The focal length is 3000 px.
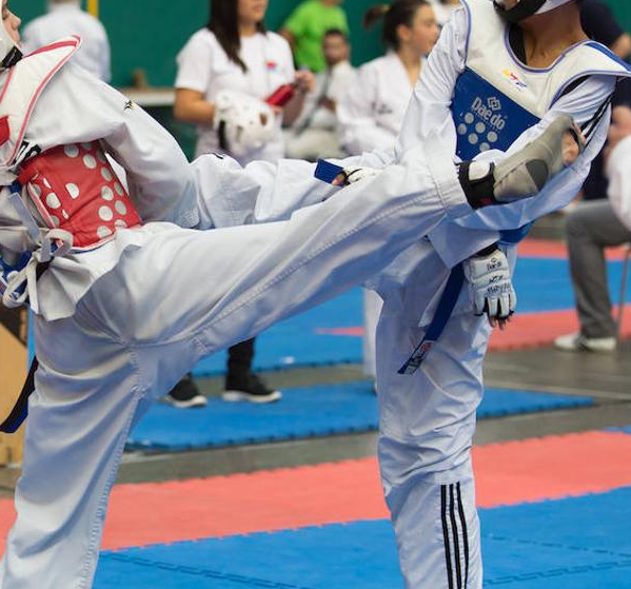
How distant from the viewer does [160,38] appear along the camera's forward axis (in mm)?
30208

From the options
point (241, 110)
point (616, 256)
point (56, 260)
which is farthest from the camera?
point (616, 256)

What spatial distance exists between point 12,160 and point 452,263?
1.08m

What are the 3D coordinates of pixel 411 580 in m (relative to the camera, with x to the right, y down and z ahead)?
(0.24, 0.71, 7.43)

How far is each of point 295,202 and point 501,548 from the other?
322 centimetres

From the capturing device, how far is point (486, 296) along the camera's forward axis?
703 centimetres

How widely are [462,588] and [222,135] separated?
19.6 feet

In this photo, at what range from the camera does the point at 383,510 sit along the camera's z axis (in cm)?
1122

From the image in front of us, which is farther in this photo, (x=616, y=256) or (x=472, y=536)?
(x=616, y=256)

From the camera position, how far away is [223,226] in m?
7.47

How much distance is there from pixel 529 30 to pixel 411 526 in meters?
1.27

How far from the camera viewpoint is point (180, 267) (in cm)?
683

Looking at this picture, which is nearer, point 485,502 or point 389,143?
point 485,502

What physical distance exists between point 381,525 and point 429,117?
11.7 feet

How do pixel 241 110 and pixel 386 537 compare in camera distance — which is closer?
pixel 386 537

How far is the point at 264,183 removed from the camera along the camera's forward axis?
7294 millimetres

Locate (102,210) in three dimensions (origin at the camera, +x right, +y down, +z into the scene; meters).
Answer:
(-0.49, -0.20, 6.95)

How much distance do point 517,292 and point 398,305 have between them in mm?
13789

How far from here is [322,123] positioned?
87.1 ft

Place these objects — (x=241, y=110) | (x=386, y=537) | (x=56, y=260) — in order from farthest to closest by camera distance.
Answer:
(x=241, y=110) > (x=386, y=537) > (x=56, y=260)

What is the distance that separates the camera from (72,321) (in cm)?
692

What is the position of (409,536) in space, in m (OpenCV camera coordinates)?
(0.23, 0.60, 7.45)

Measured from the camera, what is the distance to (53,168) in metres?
6.91
